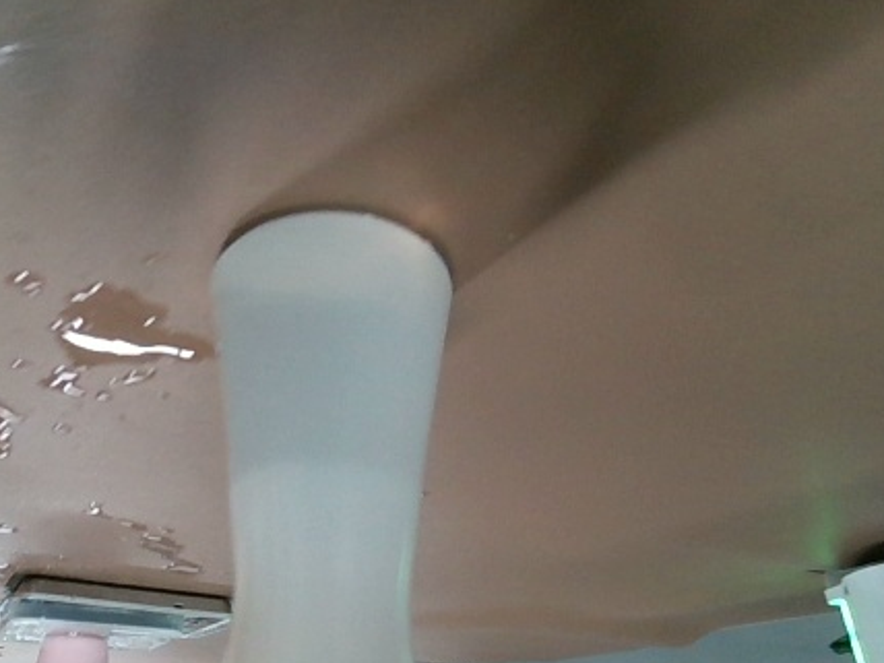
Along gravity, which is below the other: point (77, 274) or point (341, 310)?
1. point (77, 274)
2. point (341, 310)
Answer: 1
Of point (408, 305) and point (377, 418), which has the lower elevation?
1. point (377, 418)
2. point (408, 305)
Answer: 2
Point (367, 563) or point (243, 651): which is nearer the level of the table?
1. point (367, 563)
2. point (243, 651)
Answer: 1
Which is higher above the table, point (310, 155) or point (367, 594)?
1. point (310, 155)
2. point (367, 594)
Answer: 2
